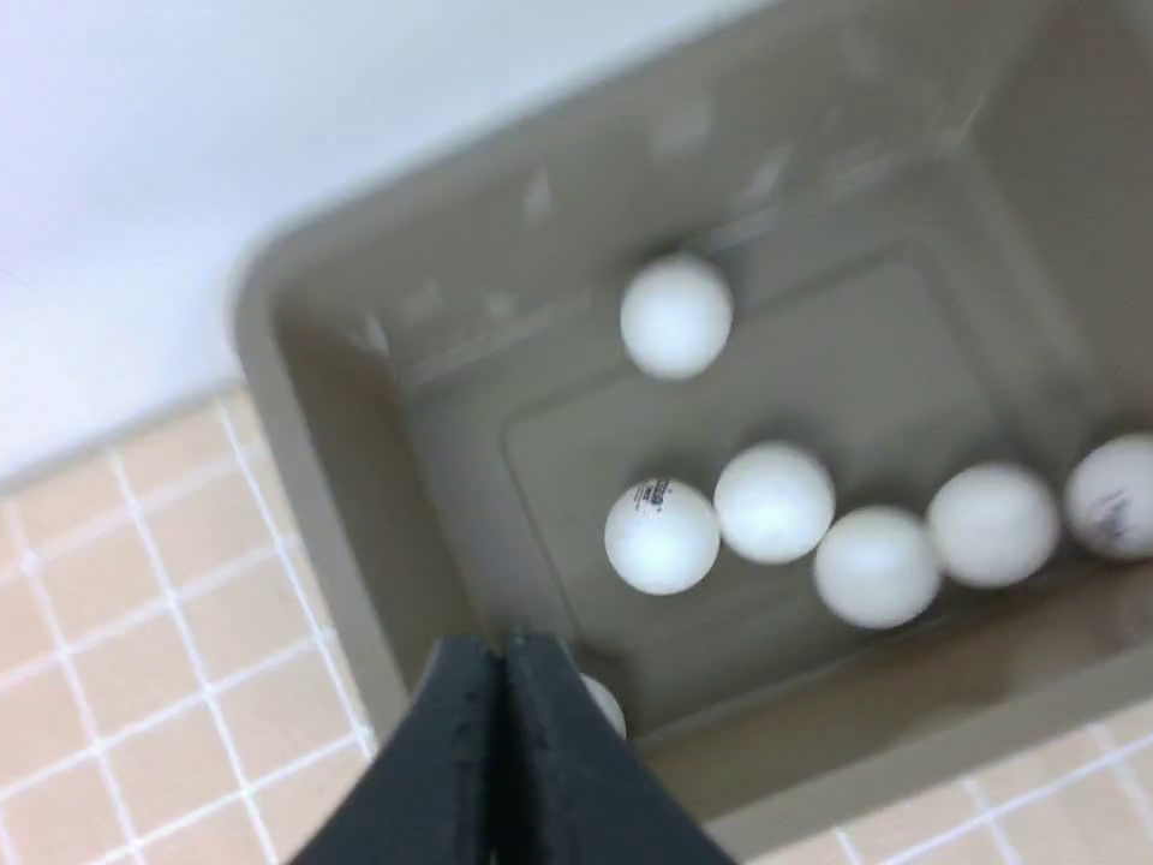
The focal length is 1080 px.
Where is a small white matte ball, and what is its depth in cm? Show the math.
Pixel: (1140, 484)
Opposite edges: (1139, 434), (1139, 559)
Apparent span = 559 - 434 = 125 px
Actual span: about 4.3 cm
Depth = focal length * actual span / apparent span = 1080 * 4.3 / 125 = 37.2 cm
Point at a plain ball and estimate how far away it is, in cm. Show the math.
Pixel: (676, 308)
Opposite edges: (676, 255), (676, 379)
Apparent span = 379 - 255 = 124 px
Actual span: about 4.6 cm
Depth = focal length * actual span / apparent span = 1080 * 4.6 / 124 = 40.1 cm
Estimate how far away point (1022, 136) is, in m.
0.40
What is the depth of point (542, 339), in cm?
43.5
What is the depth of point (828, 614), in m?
0.40
